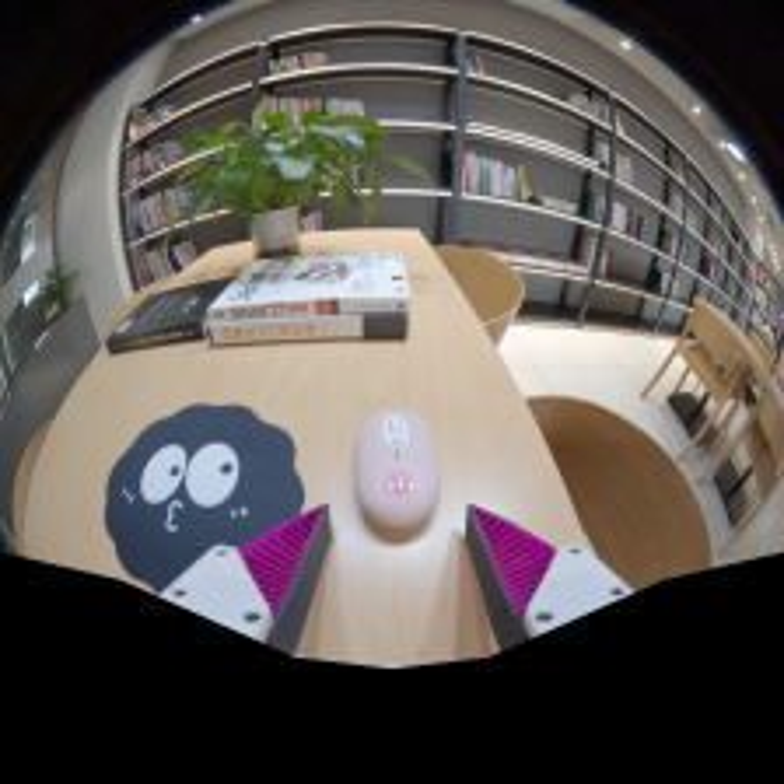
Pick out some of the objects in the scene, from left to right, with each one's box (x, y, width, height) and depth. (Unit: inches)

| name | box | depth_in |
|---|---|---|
| black book | [105, 276, 129, 78] | 15.0 |
| black mouse pad | [105, 406, 199, 186] | 8.2 |
| white book | [206, 252, 204, 70] | 15.1 |
| white book | [206, 312, 204, 34] | 14.2 |
| pink computer mouse | [354, 410, 87, 118] | 7.5 |
| wooden chair | [434, 245, 91, 98] | 27.5 |

